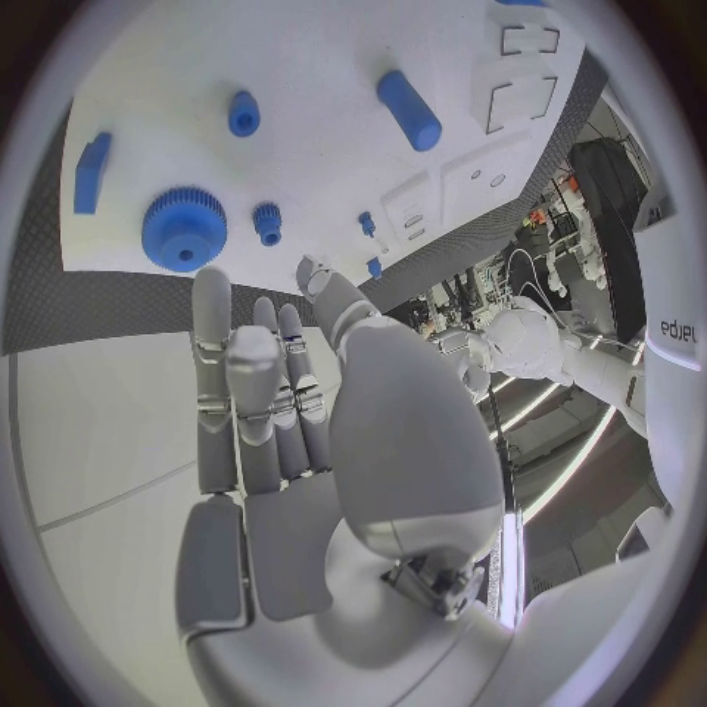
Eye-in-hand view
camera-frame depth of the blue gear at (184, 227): 91 mm.
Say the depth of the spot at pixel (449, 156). 139 mm.
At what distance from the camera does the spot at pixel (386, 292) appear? 519 mm.
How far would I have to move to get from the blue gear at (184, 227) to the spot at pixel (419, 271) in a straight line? 478 mm.
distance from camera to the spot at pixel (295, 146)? 98 mm.
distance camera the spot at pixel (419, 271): 464 mm.
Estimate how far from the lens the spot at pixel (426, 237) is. 289 mm.
